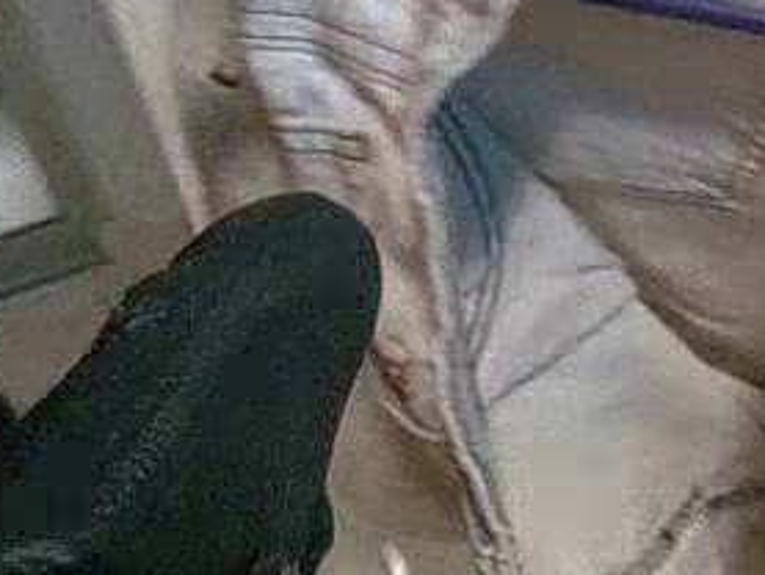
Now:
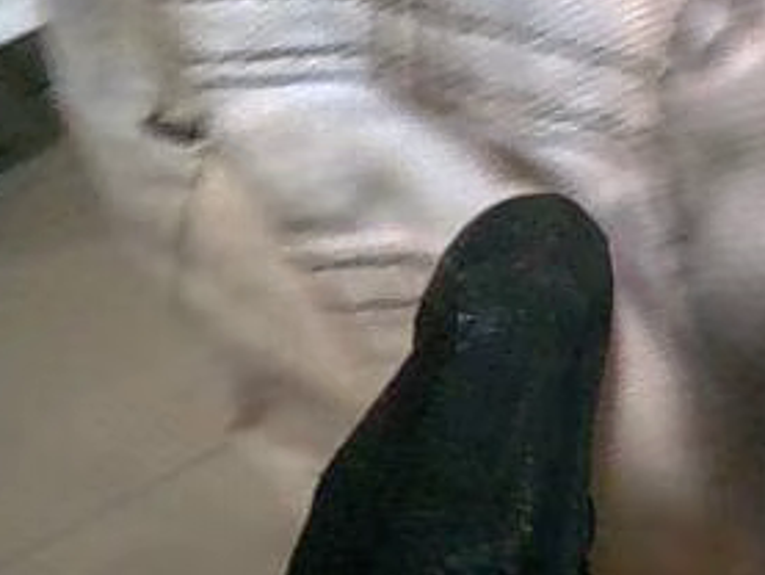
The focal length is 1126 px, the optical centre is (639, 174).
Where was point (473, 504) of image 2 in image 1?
on the gripper
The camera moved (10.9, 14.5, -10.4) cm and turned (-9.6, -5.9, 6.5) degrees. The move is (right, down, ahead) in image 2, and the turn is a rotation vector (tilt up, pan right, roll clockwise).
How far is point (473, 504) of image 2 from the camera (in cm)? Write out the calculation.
Match in image 1: it moves with the camera, so can't triangulate
Depth: about 6.3 cm
